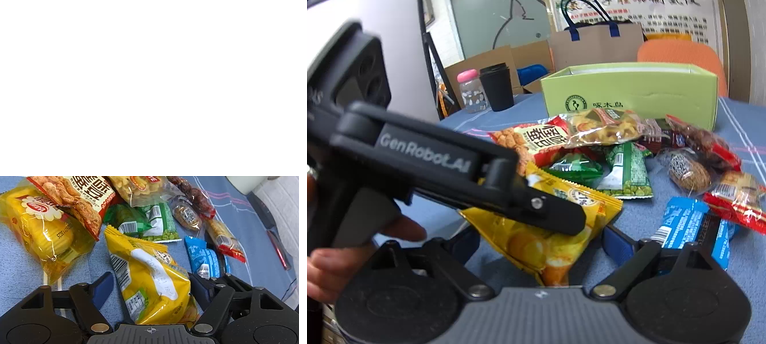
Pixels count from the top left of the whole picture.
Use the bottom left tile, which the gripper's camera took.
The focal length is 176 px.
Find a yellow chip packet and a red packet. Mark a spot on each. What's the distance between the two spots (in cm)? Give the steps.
Yellow chip packet: pixel (150, 276), depth ≈ 12.7 cm
Red packet: pixel (74, 194), depth ≈ 14.4 cm
Offset across the image ≈ 9.6 cm
Depth offset = 14.4 - 12.7 = 1.7 cm
Distance = sqrt(offset across the image^2 + depth offset^2) = sqrt(9.6^2 + 1.7^2) = 9.7 cm
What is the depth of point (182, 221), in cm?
26.3
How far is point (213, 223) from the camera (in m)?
0.281
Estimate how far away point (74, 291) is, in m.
0.088
